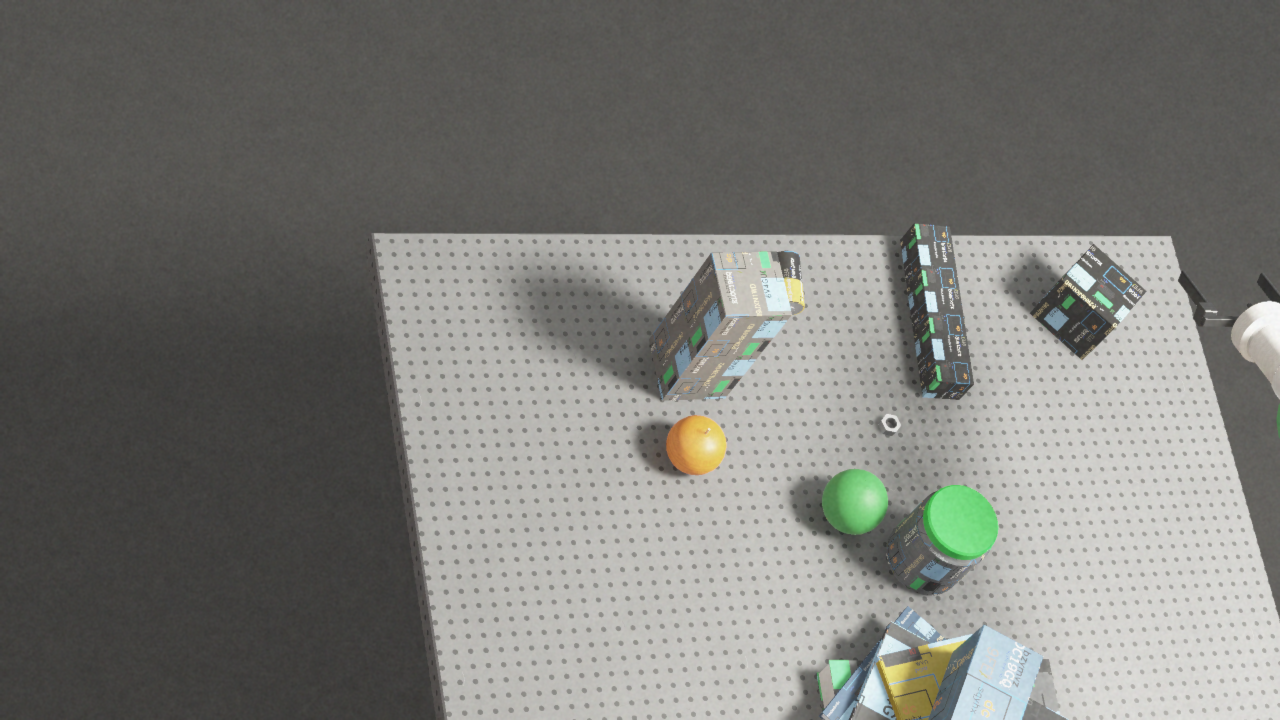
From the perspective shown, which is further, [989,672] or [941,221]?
[941,221]

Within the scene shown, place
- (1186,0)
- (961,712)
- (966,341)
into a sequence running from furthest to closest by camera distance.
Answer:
1. (1186,0)
2. (966,341)
3. (961,712)

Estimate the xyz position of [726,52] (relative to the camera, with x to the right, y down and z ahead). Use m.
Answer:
(0.131, -0.466, 4.263)

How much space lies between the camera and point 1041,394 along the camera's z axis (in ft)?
9.920

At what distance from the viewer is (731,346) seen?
2774 mm

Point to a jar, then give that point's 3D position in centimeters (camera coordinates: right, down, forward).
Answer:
[942, 540], at (29.8, 17.8, 277.3)

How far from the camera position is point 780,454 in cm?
288.2

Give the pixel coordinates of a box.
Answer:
(1088,302)

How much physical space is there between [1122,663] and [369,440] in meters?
1.239

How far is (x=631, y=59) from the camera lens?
419.9 cm

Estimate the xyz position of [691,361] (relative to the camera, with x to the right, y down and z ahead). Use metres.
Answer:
(0.051, 0.001, 2.789)

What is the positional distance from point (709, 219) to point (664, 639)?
1.453m

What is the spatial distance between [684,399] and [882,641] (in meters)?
0.323

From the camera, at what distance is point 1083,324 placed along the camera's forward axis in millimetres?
3023

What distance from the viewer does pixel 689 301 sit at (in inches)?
109.80

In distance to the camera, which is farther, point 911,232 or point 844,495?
point 911,232

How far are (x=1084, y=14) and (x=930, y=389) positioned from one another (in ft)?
5.693

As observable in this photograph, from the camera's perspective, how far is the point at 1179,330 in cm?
312.5

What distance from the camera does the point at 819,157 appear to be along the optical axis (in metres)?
4.230
